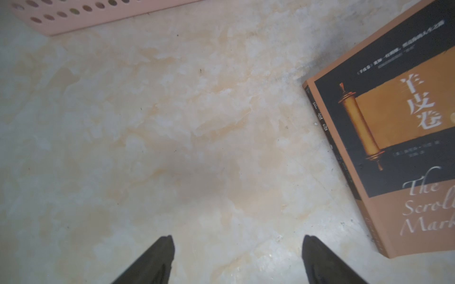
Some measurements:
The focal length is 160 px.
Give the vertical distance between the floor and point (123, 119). about 0.0 in
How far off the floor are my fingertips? about 3.4 in
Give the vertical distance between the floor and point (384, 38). about 2.4 in
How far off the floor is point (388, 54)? about 2.4 in
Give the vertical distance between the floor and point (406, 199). about 1.3 in
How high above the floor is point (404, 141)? about 1.9 in
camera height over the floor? about 7.3 in
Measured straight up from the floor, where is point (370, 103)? about 1.7 in
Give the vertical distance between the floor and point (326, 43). about 0.0 in
